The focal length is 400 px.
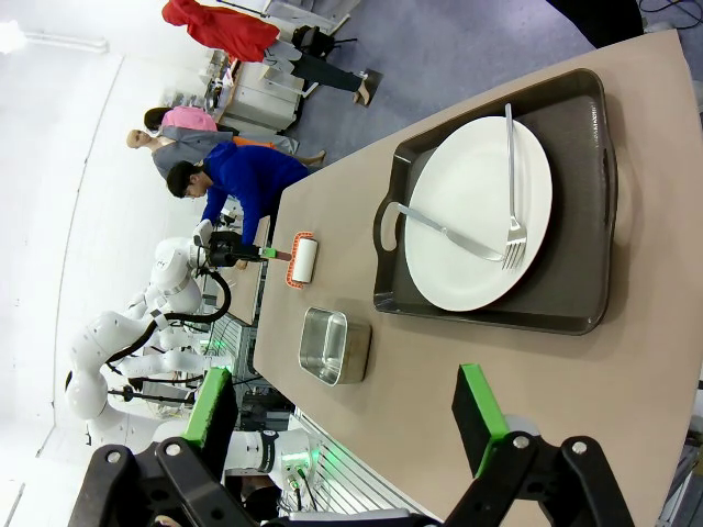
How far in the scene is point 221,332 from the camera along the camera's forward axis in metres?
2.634

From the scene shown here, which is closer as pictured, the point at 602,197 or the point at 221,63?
the point at 602,197

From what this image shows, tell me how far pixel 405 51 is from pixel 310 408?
2.504 metres

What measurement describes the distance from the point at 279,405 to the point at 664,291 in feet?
8.729

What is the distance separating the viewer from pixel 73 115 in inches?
150.63

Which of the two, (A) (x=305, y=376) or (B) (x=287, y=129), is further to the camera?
(B) (x=287, y=129)

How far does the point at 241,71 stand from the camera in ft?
13.172

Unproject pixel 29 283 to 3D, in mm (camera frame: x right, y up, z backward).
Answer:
(-3734, -153, -3525)

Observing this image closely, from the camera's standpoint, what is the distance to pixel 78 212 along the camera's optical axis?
387.8cm

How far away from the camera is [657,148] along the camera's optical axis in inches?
11.61

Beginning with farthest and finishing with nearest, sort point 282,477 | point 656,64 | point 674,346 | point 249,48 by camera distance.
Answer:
1. point 249,48
2. point 282,477
3. point 656,64
4. point 674,346

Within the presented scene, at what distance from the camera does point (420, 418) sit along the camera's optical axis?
531mm

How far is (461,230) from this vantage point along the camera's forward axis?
51.5cm

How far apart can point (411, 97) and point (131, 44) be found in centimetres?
420.2

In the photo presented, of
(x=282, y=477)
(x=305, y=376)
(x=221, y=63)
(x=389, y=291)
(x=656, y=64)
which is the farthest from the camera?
(x=221, y=63)

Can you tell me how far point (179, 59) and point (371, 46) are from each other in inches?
121.67

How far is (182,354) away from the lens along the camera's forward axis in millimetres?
2067

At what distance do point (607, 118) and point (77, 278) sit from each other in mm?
4915

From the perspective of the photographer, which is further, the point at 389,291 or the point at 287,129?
the point at 287,129

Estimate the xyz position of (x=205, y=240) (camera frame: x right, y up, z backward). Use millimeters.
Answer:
(-375, 76, -975)

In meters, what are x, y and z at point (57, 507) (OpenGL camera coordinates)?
(-2.741, -2.208, -2.472)

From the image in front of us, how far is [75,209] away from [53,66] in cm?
207.0

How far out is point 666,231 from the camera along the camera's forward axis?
284mm
